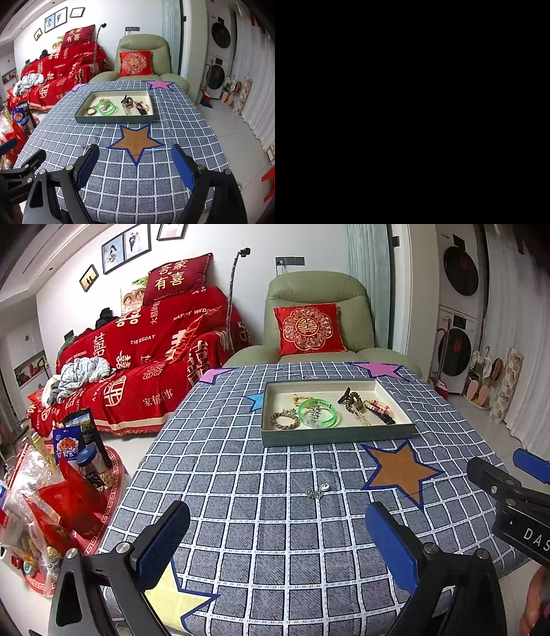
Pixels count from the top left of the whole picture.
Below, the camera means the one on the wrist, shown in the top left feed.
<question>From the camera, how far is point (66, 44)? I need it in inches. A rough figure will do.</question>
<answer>Looks like 50 in.</answer>
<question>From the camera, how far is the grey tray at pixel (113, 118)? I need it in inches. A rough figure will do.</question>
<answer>Looks like 14 in.</answer>
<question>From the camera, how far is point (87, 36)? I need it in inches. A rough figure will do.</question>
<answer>Looks like 50 in.</answer>
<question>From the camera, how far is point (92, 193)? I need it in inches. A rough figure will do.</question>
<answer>Looks like 7 in.</answer>
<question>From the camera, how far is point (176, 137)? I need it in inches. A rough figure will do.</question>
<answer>Looks like 12 in.</answer>
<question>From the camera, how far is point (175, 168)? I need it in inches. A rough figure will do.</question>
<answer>Looks like 9 in.</answer>
